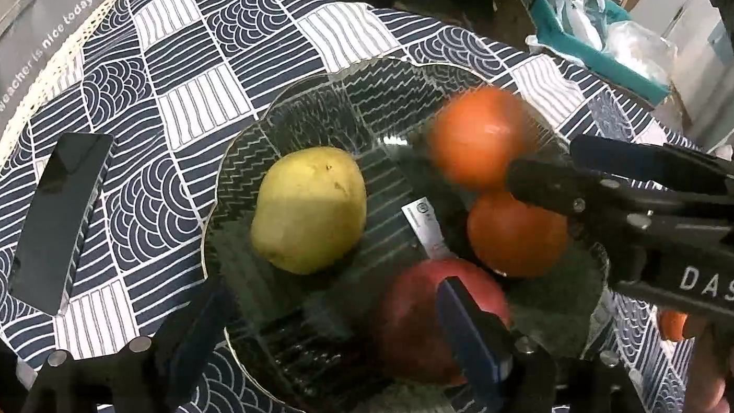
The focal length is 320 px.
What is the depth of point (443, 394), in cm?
16.0
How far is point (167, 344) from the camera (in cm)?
6.7
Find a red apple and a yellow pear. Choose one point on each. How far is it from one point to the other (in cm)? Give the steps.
Red apple: at (418, 322), depth ≈ 13.5 cm
Yellow pear: at (309, 209), depth ≈ 15.7 cm
Gap in the image plane ≈ 7.2 cm
Depth gap = 15.7 - 13.5 = 2.2 cm
Total distance = √(gap in the image plane² + depth gap²) = √(7.2² + 2.2²) = 7.5 cm
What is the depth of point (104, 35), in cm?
26.9
